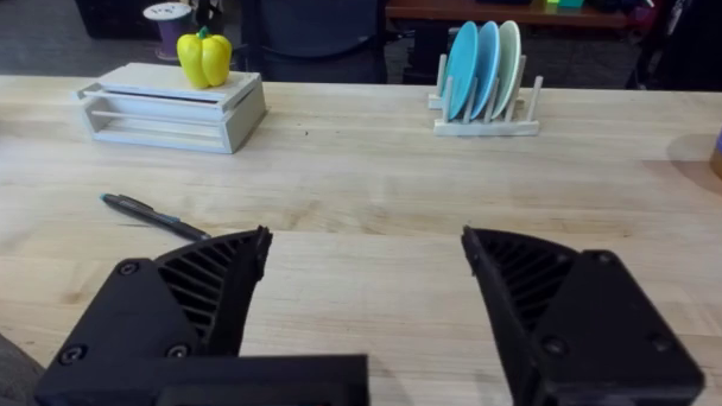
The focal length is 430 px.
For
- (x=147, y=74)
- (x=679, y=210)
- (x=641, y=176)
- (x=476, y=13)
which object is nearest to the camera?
(x=679, y=210)

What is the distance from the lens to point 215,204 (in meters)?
0.43

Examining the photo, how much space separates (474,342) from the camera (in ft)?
1.06

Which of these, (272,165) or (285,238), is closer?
(285,238)

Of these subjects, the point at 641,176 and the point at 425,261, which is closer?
the point at 425,261

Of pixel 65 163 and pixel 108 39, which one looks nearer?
pixel 65 163

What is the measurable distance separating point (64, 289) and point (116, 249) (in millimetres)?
49

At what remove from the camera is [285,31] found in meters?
1.29

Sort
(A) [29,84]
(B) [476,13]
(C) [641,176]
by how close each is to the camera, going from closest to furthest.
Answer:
1. (C) [641,176]
2. (A) [29,84]
3. (B) [476,13]

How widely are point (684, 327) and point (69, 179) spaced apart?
1.908 feet

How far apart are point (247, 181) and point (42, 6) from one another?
4258 mm

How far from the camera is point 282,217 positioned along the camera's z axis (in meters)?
0.42

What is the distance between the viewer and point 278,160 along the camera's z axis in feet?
1.61

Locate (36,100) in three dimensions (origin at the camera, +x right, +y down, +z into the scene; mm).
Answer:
(-437, -138, 582)

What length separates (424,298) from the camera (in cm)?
35.2

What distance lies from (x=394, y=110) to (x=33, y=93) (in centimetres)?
49.7

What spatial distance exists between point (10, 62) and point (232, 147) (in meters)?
3.16

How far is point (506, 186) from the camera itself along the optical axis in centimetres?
46.1

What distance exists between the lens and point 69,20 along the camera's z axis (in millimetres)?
3301

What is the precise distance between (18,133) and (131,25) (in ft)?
9.87

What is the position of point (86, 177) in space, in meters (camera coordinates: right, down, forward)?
(-0.292, -0.027, 0.461)

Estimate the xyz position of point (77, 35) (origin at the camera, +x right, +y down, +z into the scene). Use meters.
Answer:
(-2.038, -1.212, 3.104)

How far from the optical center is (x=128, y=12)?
297.2cm
